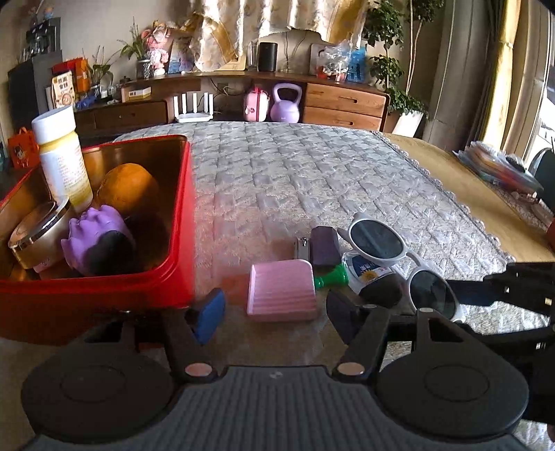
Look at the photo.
Q1. Tell me how far into the scene the point at column 455, row 128 sits, measured from the camera. (Unit: mm) Format: JSON
A1. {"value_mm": 1304}

Q2. From the point at column 179, row 301, how far is the point at column 365, row 237, in mm? Format: JSON
A2. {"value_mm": 135}

Q3. Is the point at column 310, row 340 set back farther from the camera than the point at column 179, row 301? Format: JSON
A3. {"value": true}

Q4. Please determine whether the point at column 400, row 227 is closer to the camera than the point at column 365, row 237. Format: JSON
A4. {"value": false}

Q5. depth from camera for the point at column 394, row 54
(Unit: mm) Format: JSON
A5. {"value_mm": 1294}

Q6. how far away is the point at column 125, row 119 from the camera in this shot
(Unit: mm) Format: JSON
A6. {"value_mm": 1369}

Q7. Say how far the point at column 455, row 128 is from the point at column 400, row 227. (Unit: mm) Format: JSON
A7. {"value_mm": 1642}

Q8. If you stretched a string from the point at column 394, row 54 straight to the point at column 310, row 340, how long would it be, in mm? Format: JSON
A8. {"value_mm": 1859}

